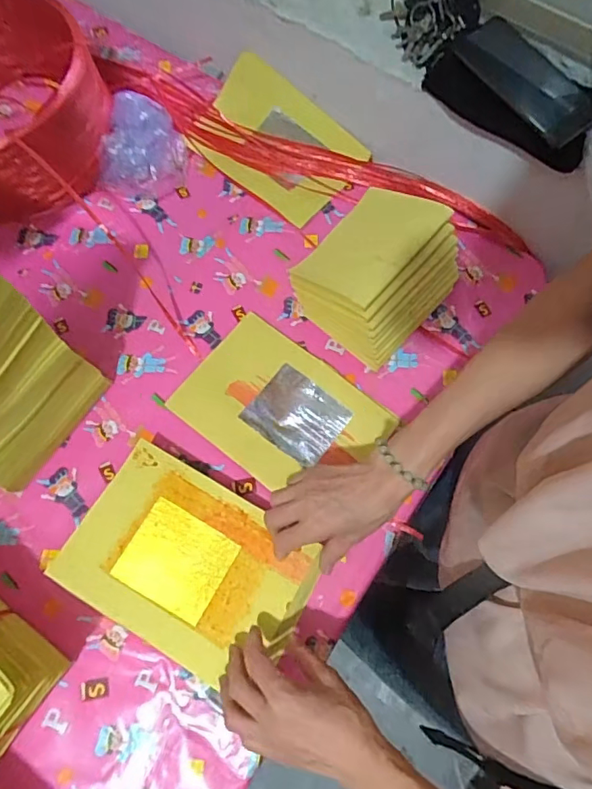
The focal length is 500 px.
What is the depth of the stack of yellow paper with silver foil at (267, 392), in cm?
59.5
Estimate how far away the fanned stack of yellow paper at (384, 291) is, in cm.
60.1
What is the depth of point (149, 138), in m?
0.65
